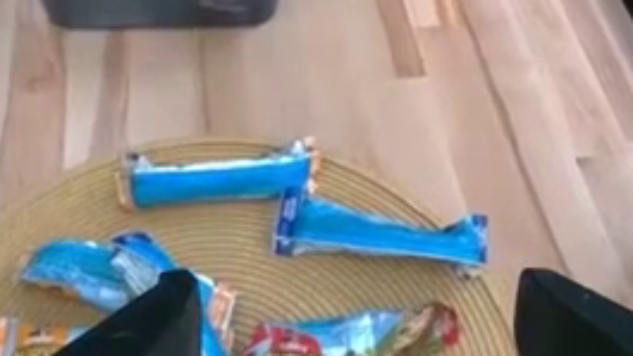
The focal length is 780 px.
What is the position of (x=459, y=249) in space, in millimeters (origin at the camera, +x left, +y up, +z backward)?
(-84, -42, -459)

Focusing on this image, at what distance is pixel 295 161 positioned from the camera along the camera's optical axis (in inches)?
19.28

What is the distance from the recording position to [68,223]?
487 millimetres

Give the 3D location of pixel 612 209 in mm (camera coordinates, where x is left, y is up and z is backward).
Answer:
(-197, -21, -520)

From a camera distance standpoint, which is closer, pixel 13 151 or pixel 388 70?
pixel 13 151

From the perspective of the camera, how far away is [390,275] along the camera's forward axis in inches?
18.77

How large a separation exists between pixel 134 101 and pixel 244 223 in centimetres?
13.2

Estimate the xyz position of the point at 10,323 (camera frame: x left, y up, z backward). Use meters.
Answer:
(0.167, -0.079, -0.420)

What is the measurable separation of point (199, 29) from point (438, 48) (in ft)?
0.60

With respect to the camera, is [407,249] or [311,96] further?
[311,96]

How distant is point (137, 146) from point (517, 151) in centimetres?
26.2

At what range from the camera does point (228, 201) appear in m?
0.50

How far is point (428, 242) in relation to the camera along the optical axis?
1.512ft

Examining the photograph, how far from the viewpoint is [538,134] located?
1.820ft

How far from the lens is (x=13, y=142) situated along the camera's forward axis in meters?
0.52

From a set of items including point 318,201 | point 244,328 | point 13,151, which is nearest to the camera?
point 244,328

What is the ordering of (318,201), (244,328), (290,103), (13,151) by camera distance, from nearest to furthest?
(244,328), (318,201), (13,151), (290,103)

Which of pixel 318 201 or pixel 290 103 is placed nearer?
pixel 318 201

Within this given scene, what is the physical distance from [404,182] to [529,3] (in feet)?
0.71

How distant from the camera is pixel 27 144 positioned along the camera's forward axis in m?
0.52

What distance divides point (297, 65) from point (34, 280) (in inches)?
9.72

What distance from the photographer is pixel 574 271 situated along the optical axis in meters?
0.49

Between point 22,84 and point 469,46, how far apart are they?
335mm
